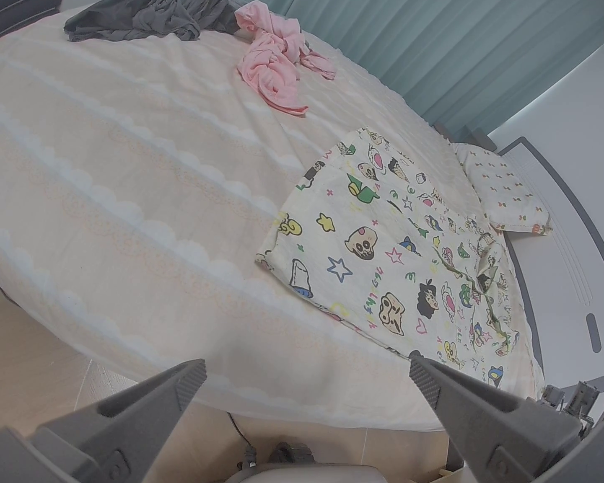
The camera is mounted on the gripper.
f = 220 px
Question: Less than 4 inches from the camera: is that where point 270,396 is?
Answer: nope

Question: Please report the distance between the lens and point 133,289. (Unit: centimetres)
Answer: 12.1 centimetres

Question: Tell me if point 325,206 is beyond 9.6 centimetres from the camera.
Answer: yep

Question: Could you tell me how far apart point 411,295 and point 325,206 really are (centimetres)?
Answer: 15.2 centimetres

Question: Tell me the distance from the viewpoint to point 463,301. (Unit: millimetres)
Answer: 315 millimetres

